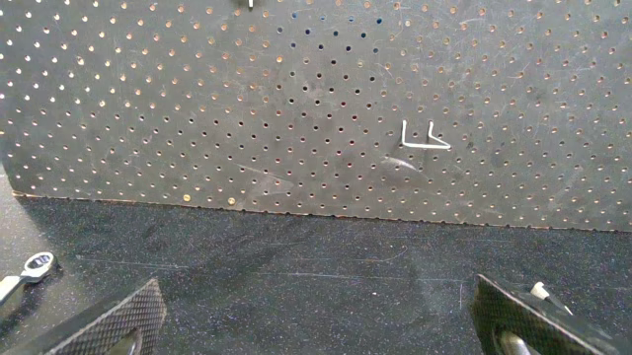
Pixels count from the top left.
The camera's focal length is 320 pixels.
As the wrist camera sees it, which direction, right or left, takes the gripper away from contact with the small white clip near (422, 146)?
left
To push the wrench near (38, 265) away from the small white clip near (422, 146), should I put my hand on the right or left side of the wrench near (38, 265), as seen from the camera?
right
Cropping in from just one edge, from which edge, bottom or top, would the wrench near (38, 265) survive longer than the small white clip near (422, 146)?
top
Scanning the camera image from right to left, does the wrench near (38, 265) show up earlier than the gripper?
no
